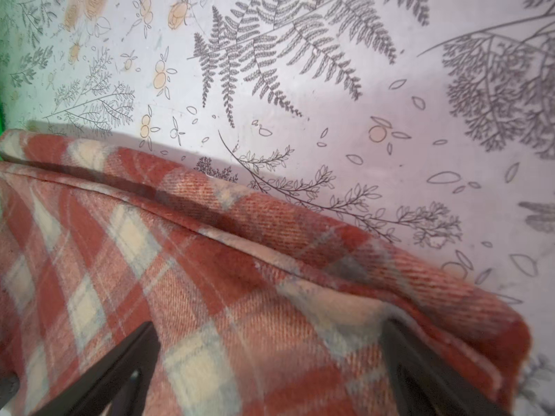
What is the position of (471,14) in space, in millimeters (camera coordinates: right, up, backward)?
(78, 73, -95)

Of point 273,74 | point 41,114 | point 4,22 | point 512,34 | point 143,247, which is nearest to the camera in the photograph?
point 512,34

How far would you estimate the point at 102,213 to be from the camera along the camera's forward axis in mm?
172

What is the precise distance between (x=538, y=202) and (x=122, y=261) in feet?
0.746

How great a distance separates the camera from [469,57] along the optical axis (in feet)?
0.313

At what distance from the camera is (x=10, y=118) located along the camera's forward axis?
278 mm

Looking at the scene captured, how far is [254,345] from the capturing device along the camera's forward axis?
0.125m

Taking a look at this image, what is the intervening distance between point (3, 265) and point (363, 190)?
400mm

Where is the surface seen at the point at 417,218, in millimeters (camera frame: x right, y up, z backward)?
(60, -4, -103)

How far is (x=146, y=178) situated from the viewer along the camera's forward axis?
0.160 meters

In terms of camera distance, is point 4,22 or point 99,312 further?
point 4,22

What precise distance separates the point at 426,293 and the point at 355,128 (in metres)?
0.073

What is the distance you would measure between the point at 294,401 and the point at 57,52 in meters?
0.358

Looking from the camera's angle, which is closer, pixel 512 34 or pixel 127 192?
pixel 512 34

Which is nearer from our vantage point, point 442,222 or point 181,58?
point 442,222

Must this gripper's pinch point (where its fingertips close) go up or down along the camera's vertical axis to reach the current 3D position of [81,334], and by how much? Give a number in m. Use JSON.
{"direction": "down", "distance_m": 0.051}

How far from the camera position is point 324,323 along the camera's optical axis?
11.0cm

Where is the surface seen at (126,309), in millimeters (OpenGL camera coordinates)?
(-111, -70, -169)

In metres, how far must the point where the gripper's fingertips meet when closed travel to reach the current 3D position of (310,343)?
0.029

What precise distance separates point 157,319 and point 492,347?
17.3 cm

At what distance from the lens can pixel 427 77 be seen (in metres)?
0.101

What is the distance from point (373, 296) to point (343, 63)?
0.103 metres

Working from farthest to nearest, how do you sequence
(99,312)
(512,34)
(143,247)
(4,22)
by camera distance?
(4,22) > (99,312) > (143,247) > (512,34)

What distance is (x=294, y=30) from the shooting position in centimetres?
12.6

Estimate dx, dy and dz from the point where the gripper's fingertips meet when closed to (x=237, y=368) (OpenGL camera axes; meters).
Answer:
(-0.018, -0.034, -0.035)

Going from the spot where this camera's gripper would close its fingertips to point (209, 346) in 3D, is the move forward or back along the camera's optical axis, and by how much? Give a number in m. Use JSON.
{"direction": "forward", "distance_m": 0.042}

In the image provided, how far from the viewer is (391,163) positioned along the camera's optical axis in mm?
107
